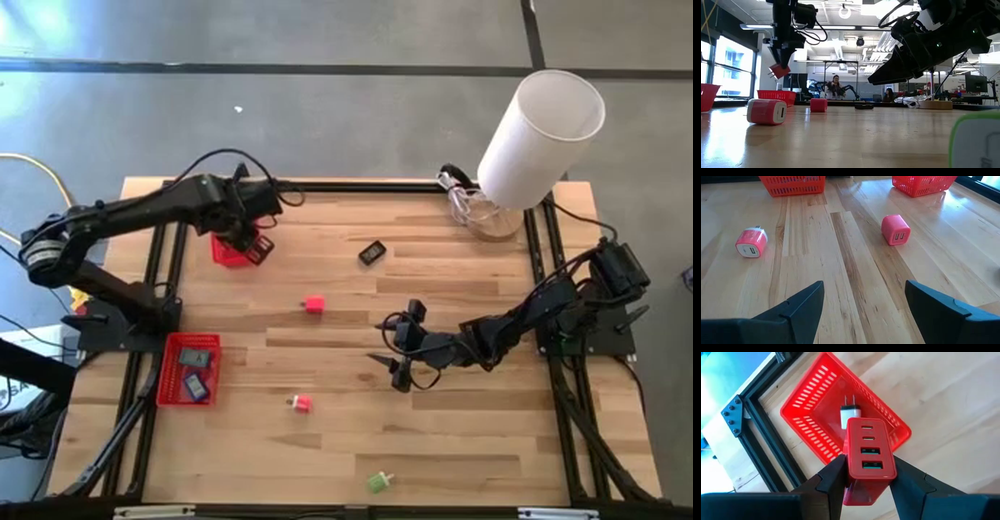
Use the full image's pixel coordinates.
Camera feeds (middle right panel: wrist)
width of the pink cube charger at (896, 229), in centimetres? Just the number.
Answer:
4.1
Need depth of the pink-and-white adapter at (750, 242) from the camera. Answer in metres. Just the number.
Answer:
0.203
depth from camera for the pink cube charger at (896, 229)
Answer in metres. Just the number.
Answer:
0.226
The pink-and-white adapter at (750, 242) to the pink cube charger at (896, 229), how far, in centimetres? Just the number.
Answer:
20.5
